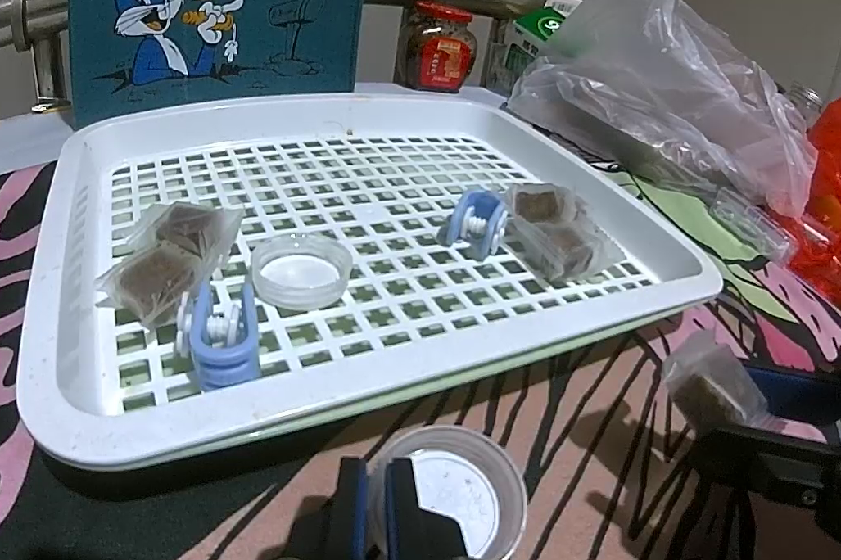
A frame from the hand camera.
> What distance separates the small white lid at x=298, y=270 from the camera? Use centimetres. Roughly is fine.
Around 21 centimetres
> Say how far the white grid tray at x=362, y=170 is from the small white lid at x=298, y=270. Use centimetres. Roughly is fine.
Around 11 centimetres
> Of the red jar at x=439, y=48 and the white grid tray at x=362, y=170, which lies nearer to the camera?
The white grid tray
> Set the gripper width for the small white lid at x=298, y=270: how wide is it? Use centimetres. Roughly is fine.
Around 4 centimetres
